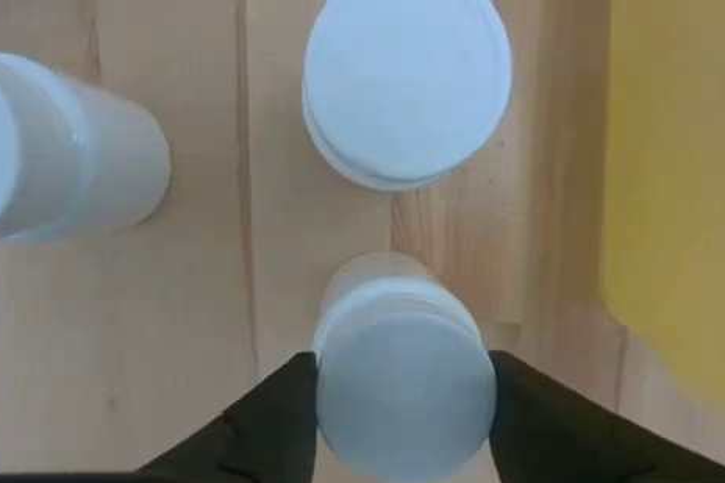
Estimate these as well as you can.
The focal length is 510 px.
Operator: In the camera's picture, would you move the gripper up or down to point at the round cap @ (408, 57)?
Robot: up
